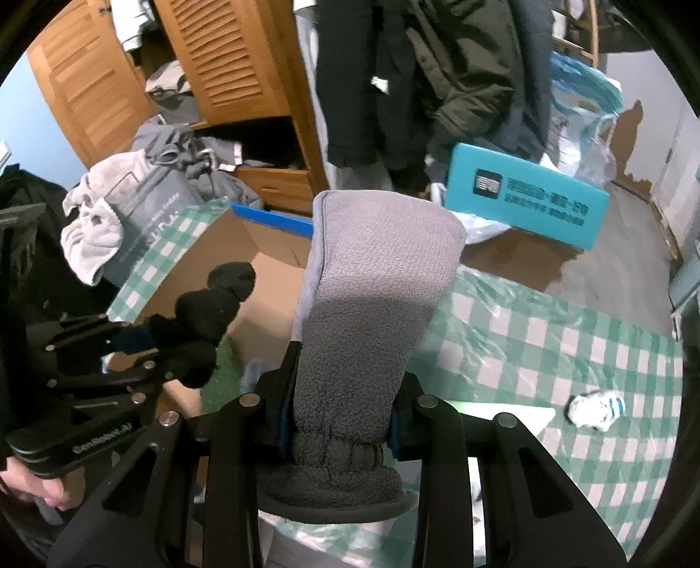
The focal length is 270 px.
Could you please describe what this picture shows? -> A black gripper holds a grey fleecy item above a table with a checked cover, with an open cardboard box, another gripper, a teal box and hanging clothes around it.
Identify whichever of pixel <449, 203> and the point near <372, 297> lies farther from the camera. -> Pixel <449, 203>.
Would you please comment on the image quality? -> Fairly clear, with wide-angle distortion and dark corners
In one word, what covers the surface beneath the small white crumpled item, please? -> Tablecloth
